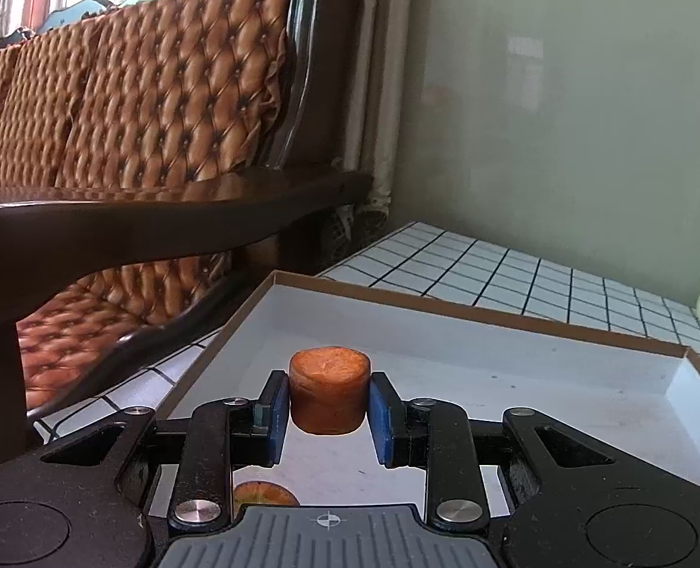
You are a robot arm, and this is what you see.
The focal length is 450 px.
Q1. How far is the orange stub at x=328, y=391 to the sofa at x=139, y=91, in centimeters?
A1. about 67.0 cm

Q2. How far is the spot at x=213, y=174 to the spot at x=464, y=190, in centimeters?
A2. about 36.0 cm

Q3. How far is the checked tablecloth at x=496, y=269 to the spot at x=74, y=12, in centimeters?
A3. about 108.8 cm

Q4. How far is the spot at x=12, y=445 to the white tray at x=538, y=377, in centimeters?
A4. about 39.2 cm

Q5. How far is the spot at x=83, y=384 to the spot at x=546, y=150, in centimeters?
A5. about 62.9 cm

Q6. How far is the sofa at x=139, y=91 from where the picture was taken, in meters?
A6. about 0.608 m

